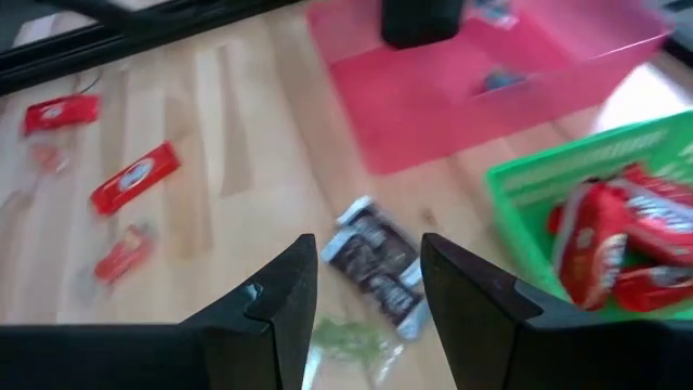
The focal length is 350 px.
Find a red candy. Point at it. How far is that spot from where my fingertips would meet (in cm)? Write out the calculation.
Where the fingertips would meet: at (379, 252), depth ≈ 10.9 cm
Red candy: at (68, 109), depth ≈ 40.0 cm
Ahead = object depth - fingertip depth = 40.0 - 10.9 = 29.1 cm
Right of the fingertips ≈ -32.7 cm
Down from the fingertips ≈ -11.3 cm
Straight-line distance = sqrt(ahead^2 + right^2 + down^2) = sqrt(29.1^2 + (-32.7)^2 + (-11.3)^2) = 45.2 cm
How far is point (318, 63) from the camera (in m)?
0.40
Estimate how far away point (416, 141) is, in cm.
27.4
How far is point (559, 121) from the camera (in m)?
0.31
